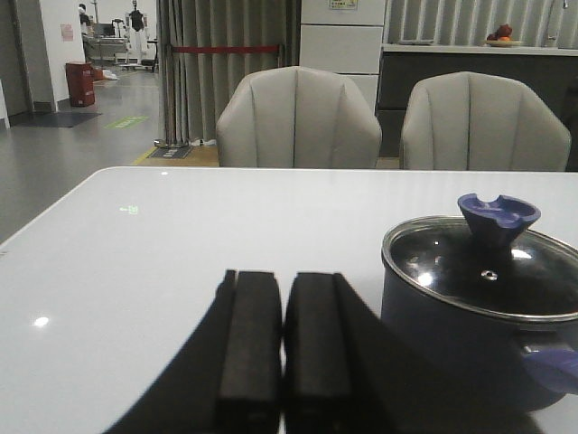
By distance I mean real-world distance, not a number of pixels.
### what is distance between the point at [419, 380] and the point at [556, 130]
~1.40 m

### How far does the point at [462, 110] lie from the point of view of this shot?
~1.35 m

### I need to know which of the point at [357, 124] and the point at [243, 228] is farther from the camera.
The point at [357, 124]

